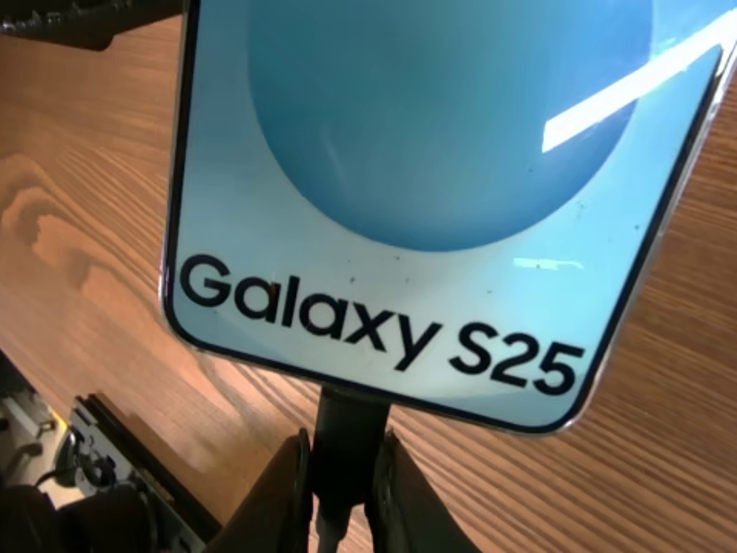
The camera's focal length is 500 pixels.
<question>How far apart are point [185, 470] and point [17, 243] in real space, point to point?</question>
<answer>Somewhere around 0.390 m.</answer>
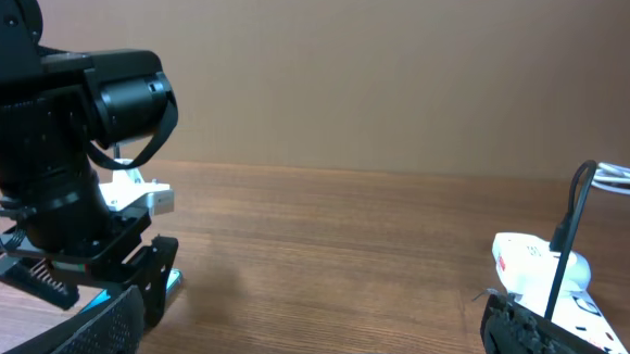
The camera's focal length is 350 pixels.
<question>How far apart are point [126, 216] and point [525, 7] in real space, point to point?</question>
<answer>Somewhere around 0.568 m.</answer>
